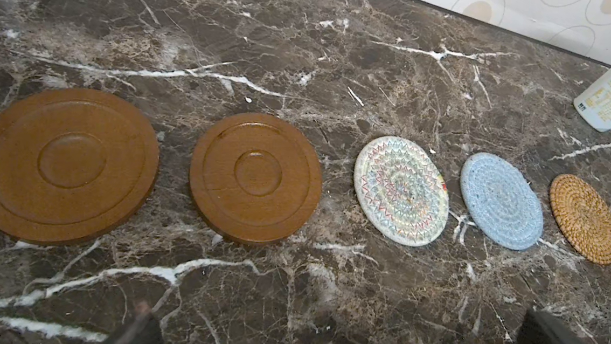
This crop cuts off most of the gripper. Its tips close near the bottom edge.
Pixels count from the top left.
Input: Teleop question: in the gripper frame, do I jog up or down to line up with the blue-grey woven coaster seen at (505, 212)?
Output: down
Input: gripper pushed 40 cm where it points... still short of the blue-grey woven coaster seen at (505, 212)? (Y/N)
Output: N
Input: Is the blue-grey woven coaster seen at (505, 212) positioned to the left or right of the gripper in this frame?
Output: right
